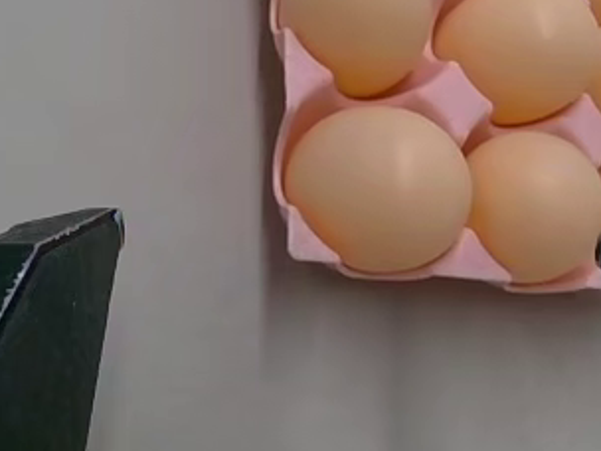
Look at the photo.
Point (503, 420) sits 0.194 meters from the camera.
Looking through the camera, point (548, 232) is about 0.184 meters away.
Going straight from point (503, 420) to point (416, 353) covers 0.027 meters.
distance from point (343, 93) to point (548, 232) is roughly 0.061 meters
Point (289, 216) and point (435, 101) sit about 0.053 meters from each other.
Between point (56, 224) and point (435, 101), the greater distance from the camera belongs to point (435, 101).
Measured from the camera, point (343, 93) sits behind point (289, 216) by 0.026 meters.
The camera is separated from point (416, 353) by 0.195 meters.
